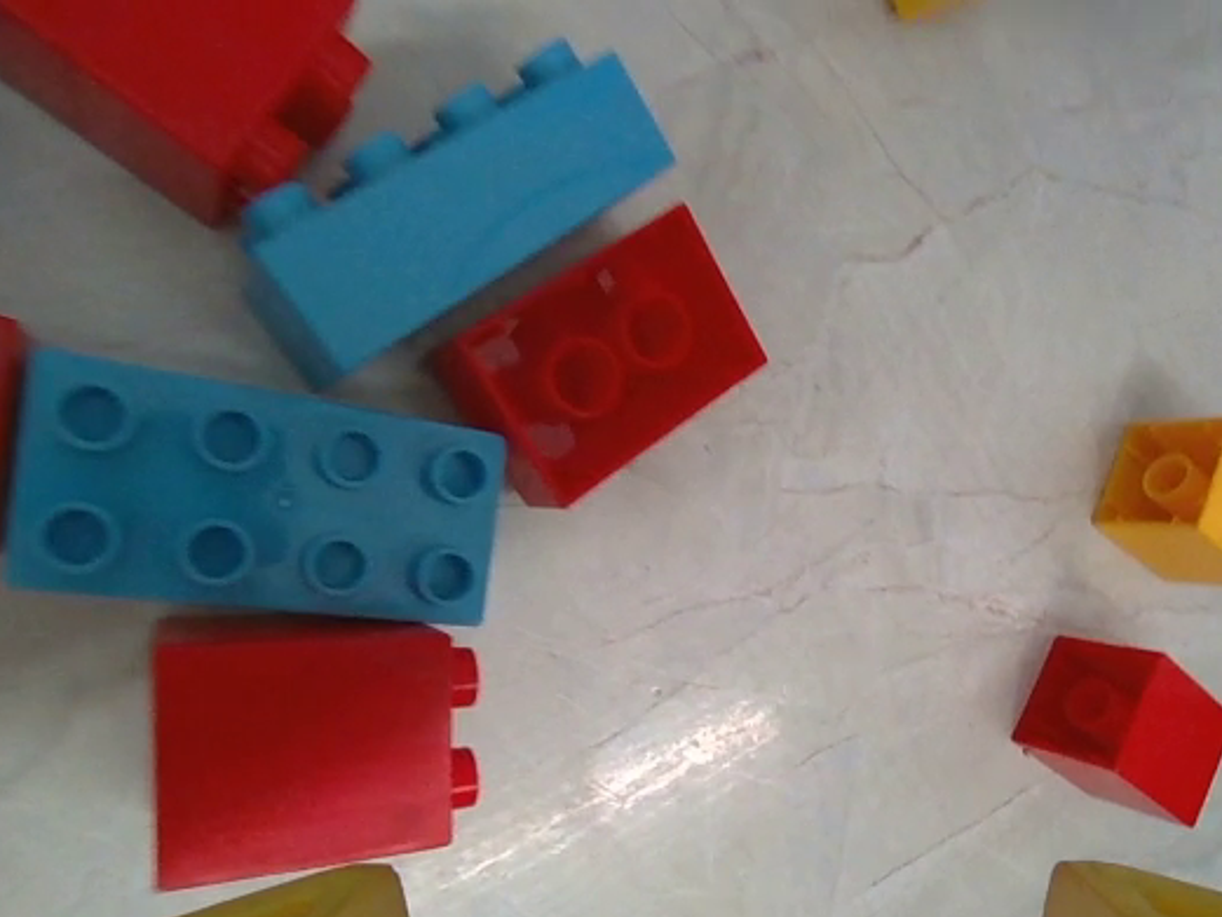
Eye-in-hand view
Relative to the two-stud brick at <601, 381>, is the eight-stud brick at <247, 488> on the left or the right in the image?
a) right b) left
b

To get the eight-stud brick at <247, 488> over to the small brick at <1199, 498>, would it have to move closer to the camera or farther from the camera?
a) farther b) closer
a

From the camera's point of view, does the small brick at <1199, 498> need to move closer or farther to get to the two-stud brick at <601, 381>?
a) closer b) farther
a

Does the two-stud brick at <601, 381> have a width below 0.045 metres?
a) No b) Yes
b

